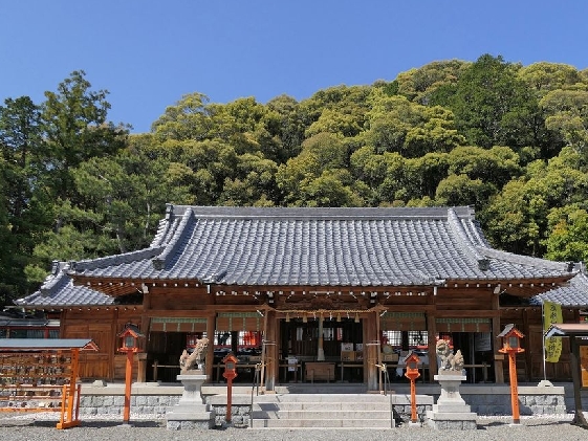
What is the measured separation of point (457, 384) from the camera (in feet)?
36.1

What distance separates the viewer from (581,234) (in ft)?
74.7

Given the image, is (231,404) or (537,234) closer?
(231,404)

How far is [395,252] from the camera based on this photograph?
51.2 ft

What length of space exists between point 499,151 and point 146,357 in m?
31.6

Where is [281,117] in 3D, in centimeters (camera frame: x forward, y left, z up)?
(5147, 120, 1006)

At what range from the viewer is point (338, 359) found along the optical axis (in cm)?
1593

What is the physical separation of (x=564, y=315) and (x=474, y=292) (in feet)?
15.0

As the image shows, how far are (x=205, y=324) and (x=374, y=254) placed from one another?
17.6ft

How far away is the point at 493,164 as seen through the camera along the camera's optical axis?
1449 inches

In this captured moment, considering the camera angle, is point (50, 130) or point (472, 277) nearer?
point (472, 277)

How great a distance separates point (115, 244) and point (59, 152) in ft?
44.1

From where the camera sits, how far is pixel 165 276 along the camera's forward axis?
13123 millimetres

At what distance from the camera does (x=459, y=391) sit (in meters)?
11.8

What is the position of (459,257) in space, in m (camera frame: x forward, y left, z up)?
(14.93, -4.85, -1.07)

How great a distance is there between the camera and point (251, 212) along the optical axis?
59.8 feet

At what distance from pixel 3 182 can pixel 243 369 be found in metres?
21.7

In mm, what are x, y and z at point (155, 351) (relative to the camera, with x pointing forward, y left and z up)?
(15749, 4187, -3979)

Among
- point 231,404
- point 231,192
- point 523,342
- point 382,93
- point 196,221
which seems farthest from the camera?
point 382,93

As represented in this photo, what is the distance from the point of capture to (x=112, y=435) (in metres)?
9.80

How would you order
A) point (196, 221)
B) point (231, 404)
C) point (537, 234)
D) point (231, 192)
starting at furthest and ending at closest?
point (231, 192)
point (537, 234)
point (196, 221)
point (231, 404)

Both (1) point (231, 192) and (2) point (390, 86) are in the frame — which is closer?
(1) point (231, 192)

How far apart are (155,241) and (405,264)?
7902 millimetres
